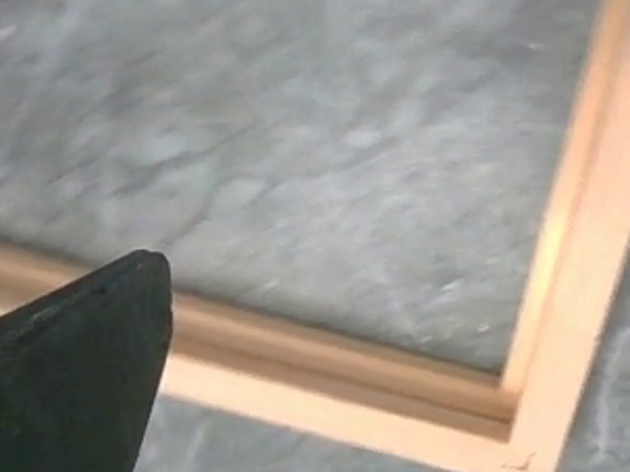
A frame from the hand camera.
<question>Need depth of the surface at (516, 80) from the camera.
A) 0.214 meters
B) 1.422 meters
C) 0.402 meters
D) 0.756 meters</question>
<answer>A</answer>
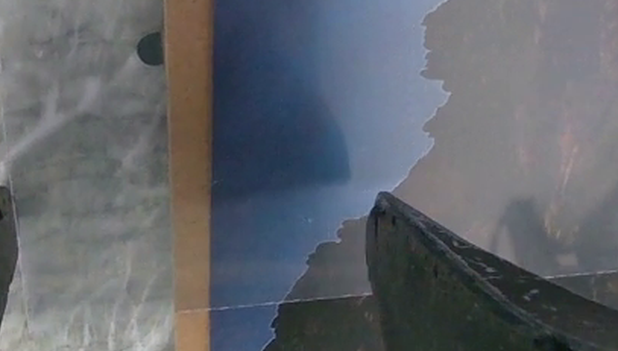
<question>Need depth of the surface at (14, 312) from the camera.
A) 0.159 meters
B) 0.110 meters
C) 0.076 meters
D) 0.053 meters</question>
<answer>A</answer>
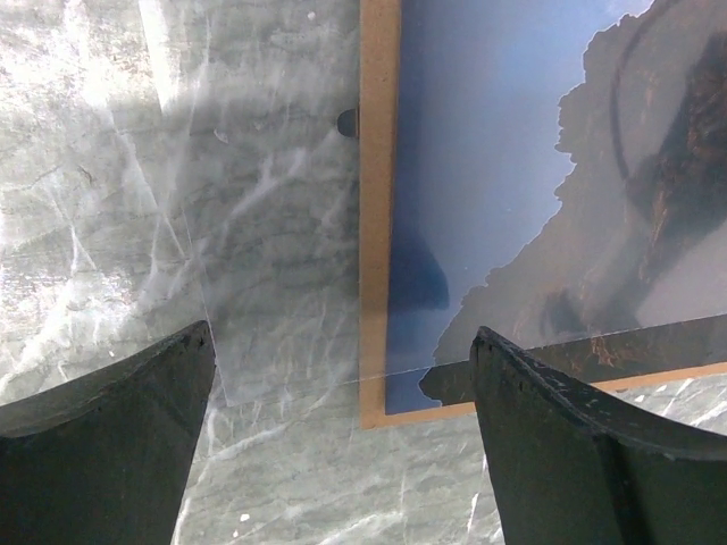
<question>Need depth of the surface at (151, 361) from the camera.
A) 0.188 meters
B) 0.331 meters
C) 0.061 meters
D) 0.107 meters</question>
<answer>D</answer>
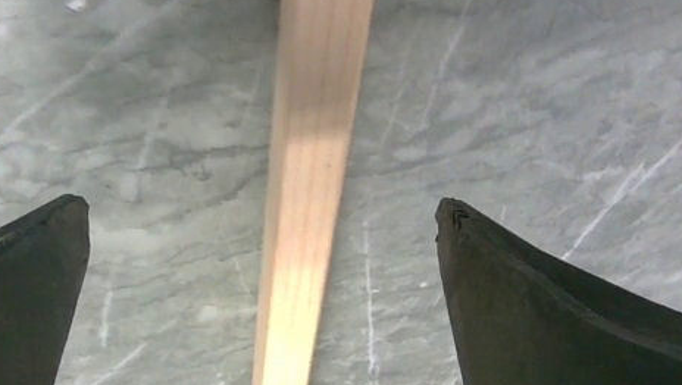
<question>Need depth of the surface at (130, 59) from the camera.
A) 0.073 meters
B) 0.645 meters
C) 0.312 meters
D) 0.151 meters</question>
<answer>D</answer>
